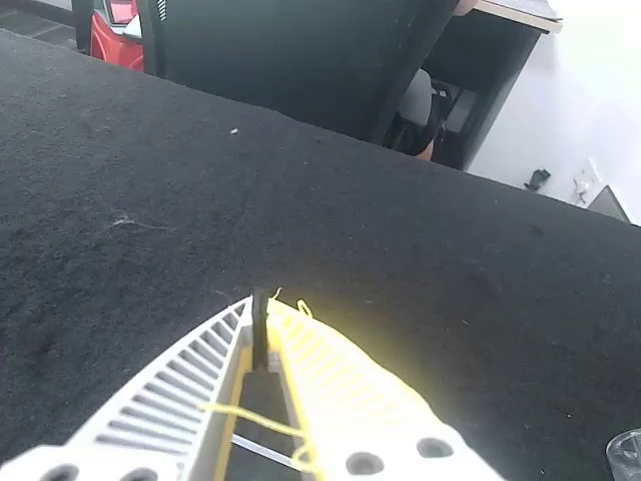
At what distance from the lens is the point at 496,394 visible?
0.287 m

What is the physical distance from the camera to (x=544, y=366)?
1.014 feet

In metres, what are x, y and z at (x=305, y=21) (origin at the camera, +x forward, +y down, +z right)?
(0.736, -0.347, -0.007)

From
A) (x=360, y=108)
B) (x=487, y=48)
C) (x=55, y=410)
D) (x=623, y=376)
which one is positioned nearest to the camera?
(x=55, y=410)

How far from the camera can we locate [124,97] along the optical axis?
1.611ft

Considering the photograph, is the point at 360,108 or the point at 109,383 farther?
the point at 360,108

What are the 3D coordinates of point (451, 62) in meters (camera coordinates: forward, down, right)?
(1.773, -0.676, 0.546)

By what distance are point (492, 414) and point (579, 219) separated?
0.292m

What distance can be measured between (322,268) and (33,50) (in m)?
0.457

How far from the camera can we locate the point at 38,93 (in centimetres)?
46.3

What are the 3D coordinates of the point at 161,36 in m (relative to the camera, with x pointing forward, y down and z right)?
(0.819, -0.359, -0.266)

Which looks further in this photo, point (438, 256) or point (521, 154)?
point (521, 154)

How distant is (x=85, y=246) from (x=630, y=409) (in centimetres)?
37.9

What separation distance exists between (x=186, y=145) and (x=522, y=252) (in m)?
0.328

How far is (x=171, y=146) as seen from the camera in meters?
0.433

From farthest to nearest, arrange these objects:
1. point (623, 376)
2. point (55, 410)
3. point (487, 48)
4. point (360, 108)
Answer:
point (487, 48) → point (360, 108) → point (623, 376) → point (55, 410)

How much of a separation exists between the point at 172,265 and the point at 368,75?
1.851 ft

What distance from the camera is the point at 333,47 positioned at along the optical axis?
2.453 ft

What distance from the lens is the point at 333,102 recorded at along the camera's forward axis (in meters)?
0.812

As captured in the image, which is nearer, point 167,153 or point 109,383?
point 109,383

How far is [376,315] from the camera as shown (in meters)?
0.317

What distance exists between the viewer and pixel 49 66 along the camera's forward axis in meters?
0.515

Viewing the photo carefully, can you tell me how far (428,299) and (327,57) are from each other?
54.8cm
